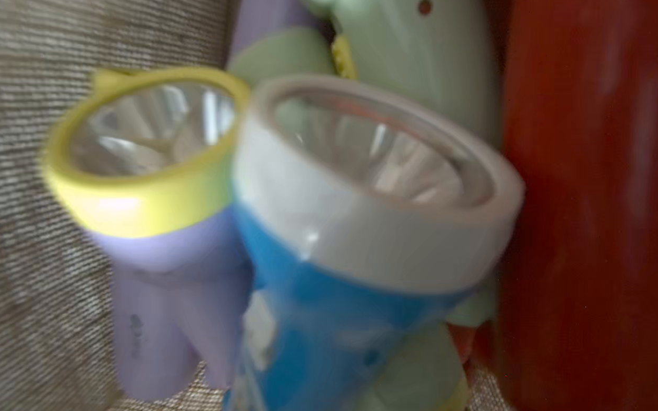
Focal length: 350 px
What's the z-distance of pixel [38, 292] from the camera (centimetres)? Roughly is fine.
11
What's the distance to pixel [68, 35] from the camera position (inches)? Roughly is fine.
4
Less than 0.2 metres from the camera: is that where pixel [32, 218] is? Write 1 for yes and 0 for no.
1
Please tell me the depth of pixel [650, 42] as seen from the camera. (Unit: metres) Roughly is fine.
0.06
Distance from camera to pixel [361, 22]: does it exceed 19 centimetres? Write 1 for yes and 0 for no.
0
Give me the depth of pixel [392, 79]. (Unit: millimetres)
82
